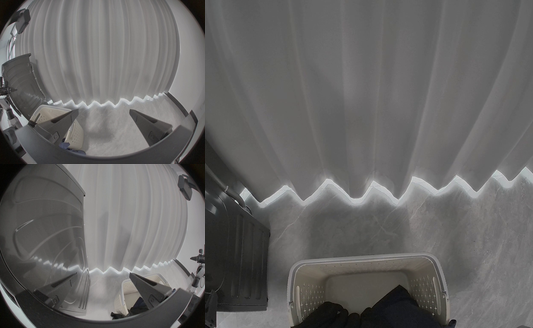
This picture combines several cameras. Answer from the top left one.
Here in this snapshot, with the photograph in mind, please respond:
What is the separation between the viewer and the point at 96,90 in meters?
0.675

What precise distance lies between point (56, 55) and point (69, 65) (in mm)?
241

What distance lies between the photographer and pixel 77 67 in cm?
54.2

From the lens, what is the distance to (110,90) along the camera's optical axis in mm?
683

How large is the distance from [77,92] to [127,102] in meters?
0.728

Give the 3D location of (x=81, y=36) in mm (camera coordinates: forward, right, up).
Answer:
(383, -179, 388)

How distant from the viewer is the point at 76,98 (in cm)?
71.2

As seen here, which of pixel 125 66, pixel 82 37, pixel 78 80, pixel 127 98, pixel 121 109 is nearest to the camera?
pixel 82 37

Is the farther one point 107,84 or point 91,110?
point 91,110

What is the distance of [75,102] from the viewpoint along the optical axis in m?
0.729

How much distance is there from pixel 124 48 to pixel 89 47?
31.8cm

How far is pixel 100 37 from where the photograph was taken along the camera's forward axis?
15.46 inches

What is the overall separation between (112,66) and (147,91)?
715 millimetres

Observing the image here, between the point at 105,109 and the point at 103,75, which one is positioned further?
the point at 105,109

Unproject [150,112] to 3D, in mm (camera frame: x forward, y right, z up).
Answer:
(564, 664, -426)

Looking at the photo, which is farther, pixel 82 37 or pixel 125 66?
pixel 125 66

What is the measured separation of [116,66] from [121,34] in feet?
1.002

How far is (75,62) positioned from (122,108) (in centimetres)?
81.5

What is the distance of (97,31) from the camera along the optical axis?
1.234 feet

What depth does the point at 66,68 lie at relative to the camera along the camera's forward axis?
50.7 cm

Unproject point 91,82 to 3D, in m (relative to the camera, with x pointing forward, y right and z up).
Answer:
(0.628, -0.122, -0.010)

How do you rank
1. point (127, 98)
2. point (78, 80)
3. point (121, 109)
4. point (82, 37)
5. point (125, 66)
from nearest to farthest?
point (82, 37), point (125, 66), point (78, 80), point (121, 109), point (127, 98)

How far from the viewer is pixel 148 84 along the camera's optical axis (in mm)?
633
